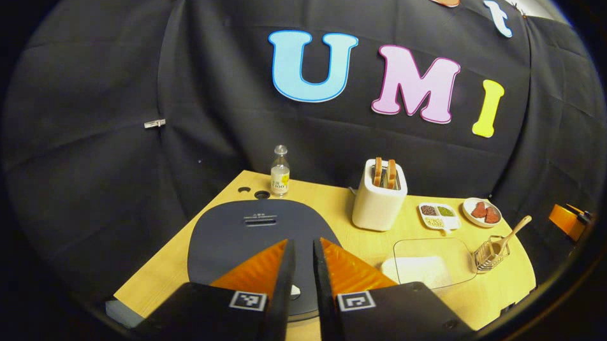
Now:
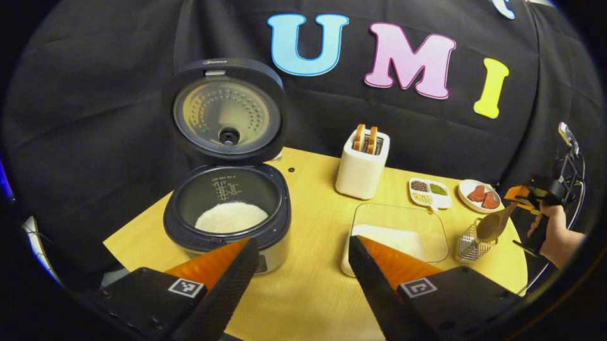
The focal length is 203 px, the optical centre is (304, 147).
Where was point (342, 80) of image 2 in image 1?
[347, 106]
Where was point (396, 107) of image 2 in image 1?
[401, 133]
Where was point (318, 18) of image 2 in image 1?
[326, 38]
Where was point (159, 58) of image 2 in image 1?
[143, 73]
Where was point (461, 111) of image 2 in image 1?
[461, 134]
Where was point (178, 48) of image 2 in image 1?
[164, 63]
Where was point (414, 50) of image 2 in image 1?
[421, 75]
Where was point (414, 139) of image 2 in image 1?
[415, 163]
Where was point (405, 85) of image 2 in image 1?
[411, 111]
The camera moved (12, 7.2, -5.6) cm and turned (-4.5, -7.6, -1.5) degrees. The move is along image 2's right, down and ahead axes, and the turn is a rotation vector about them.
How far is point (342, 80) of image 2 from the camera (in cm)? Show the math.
Same point in image 1: (347, 106)
Lens distortion: too large to triangulate
Depth by eye ≈ 75.6 cm
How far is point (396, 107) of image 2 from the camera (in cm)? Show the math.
Same point in image 1: (401, 133)
Lens distortion: too large to triangulate
Depth by eye ≈ 73.2 cm
